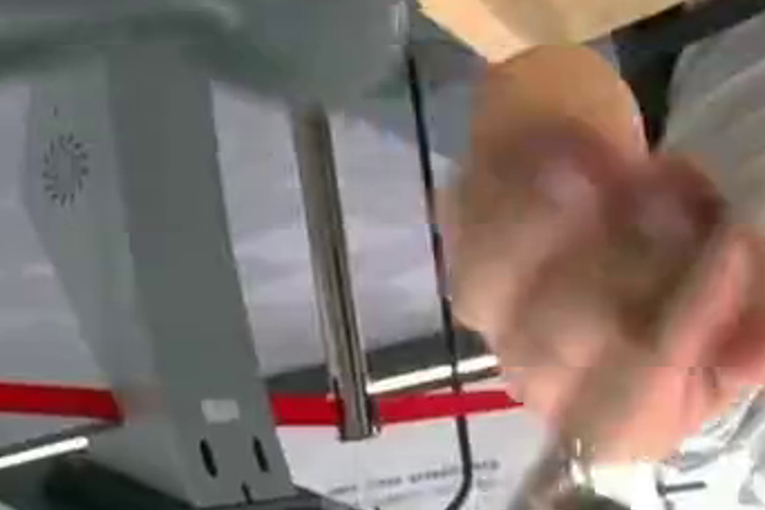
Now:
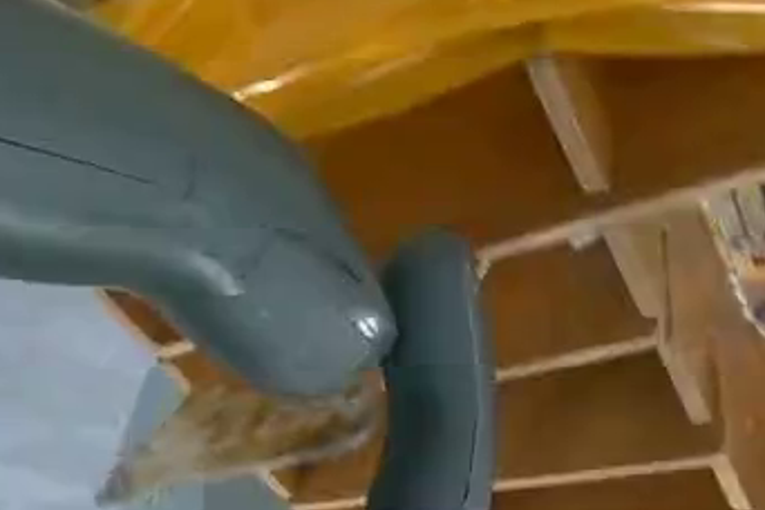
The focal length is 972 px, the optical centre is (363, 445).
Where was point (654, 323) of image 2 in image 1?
out of view
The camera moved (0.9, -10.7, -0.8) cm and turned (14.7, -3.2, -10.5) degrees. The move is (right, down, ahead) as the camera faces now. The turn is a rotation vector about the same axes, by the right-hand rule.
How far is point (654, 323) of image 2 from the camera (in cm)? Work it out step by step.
In image 1: out of view, so can't triangulate
Depth by eye: about 15.0 cm
